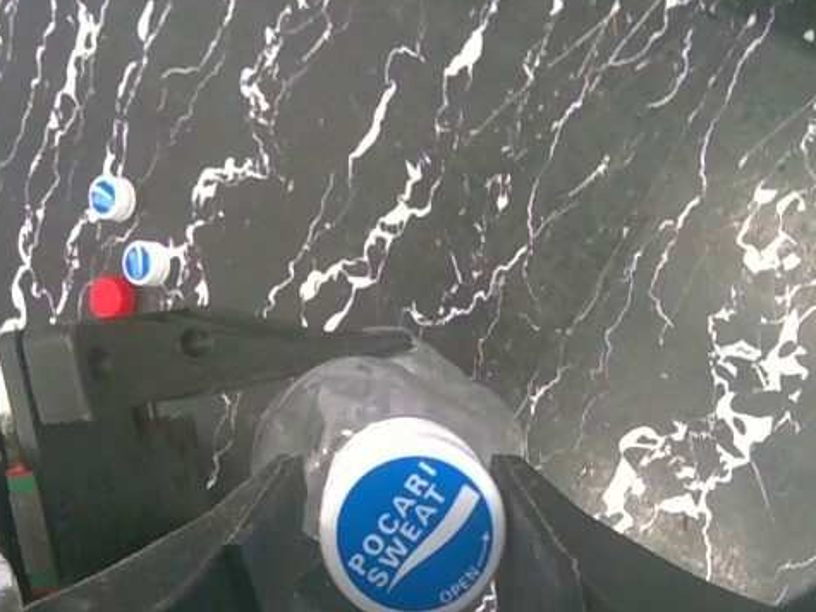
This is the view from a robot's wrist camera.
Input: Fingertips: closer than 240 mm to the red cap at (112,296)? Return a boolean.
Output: false
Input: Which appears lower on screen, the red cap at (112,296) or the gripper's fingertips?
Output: the gripper's fingertips
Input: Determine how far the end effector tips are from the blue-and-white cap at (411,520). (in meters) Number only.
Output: 0.035
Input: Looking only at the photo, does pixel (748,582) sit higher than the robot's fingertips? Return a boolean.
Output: false
